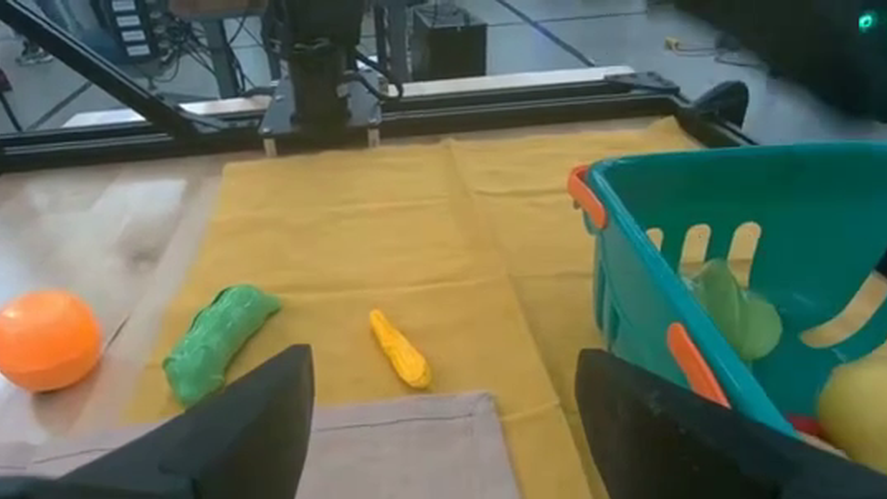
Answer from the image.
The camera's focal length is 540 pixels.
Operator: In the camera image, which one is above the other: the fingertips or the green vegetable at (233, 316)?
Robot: the green vegetable at (233, 316)
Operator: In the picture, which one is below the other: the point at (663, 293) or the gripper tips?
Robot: the gripper tips
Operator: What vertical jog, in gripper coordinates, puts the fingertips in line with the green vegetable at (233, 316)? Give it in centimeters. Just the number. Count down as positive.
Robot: 6
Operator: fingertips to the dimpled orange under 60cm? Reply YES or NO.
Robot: YES
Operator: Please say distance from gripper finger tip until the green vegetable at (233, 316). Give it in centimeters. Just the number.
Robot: 22
